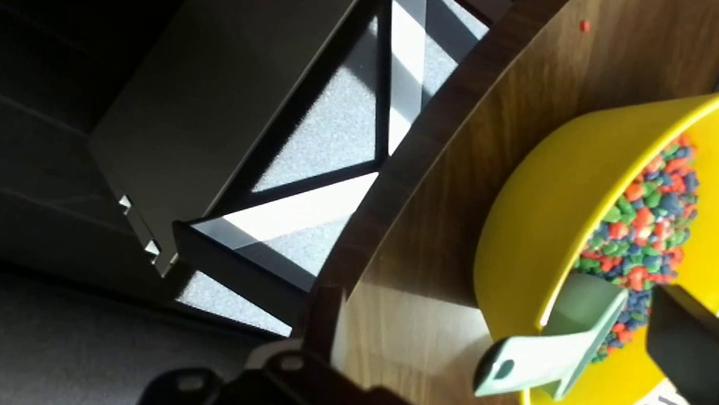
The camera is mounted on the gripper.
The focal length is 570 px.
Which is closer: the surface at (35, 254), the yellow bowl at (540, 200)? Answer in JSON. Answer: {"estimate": "yellow bowl at (540, 200)"}
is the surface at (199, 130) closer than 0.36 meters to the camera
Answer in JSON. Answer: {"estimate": false}
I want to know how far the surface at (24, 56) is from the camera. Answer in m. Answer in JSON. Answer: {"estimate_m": 1.024}
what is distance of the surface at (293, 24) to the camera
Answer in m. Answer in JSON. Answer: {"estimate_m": 0.736}
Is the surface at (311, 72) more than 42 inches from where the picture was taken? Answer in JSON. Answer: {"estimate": false}
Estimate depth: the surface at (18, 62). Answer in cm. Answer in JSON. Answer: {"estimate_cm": 102.4}
